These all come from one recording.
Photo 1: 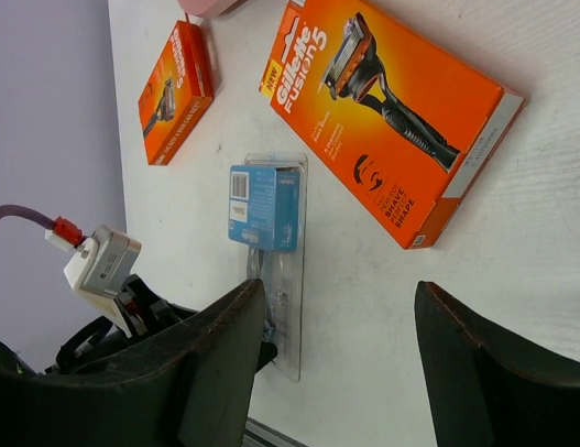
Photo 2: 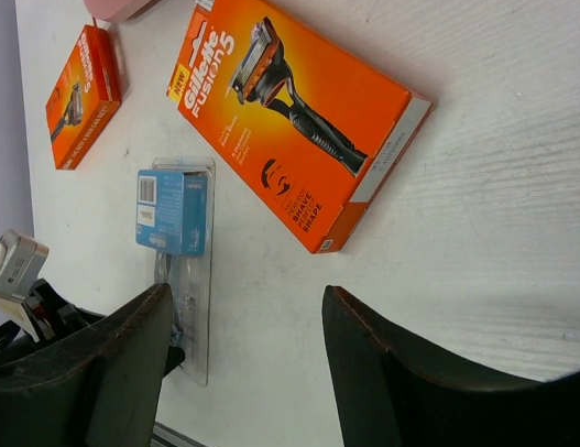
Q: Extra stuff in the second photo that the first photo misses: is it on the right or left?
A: right
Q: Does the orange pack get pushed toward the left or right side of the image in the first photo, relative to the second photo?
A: right
